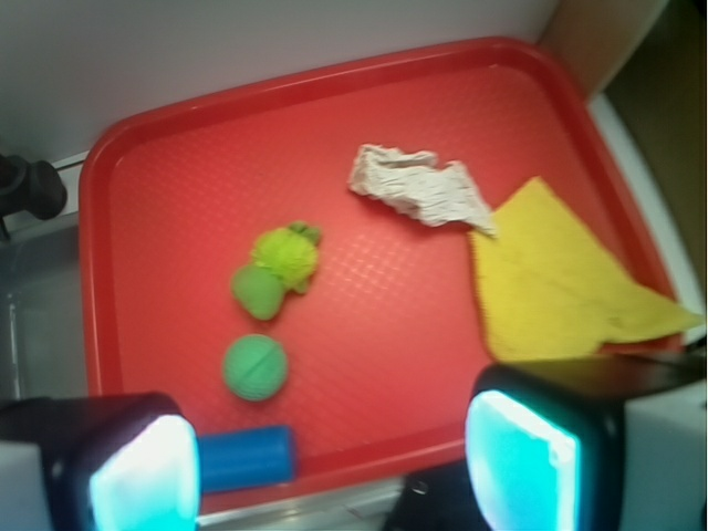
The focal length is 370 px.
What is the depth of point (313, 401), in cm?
24.1
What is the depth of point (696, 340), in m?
0.25
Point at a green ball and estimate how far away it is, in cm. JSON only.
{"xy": [254, 362], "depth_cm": 21.4}
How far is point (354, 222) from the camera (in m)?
0.27
